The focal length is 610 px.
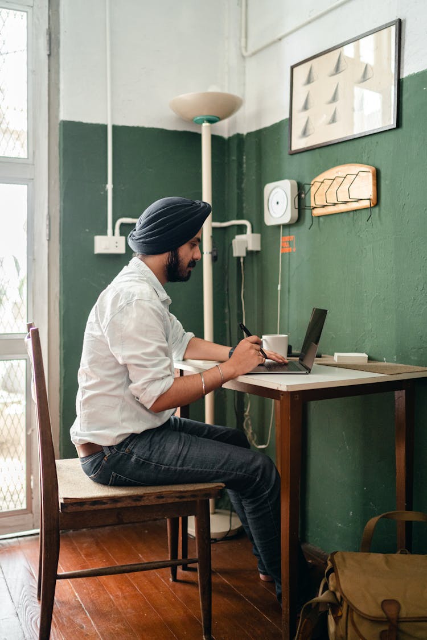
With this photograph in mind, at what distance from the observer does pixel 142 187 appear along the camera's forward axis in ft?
9.36

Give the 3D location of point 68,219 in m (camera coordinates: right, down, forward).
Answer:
(-0.64, -0.45, 2.70)

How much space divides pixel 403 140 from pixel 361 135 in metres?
0.20

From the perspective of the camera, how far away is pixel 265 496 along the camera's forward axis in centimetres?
186

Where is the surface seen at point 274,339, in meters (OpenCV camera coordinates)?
(0.21, 0.07, 2.12)

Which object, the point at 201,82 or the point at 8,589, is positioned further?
the point at 201,82

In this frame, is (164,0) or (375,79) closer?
(375,79)

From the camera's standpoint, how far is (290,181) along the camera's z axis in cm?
257

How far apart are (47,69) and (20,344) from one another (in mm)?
1210

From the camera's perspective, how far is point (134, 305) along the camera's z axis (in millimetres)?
1720

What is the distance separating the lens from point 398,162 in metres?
2.11

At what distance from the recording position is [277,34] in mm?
2695

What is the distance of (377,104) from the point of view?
2.16m

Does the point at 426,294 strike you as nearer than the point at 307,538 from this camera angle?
Yes

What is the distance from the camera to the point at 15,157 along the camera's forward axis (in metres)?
2.68

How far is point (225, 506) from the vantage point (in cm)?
299

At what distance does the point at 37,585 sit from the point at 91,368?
0.88 m

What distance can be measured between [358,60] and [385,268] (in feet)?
2.56

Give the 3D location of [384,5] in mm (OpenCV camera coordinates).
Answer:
(601, -1105, 2146)

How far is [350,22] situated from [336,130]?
395 mm

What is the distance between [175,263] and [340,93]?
3.23 ft

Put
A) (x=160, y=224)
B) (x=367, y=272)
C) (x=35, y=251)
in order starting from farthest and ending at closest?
(x=35, y=251) > (x=367, y=272) > (x=160, y=224)

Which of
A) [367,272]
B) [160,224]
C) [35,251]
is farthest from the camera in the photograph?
[35,251]
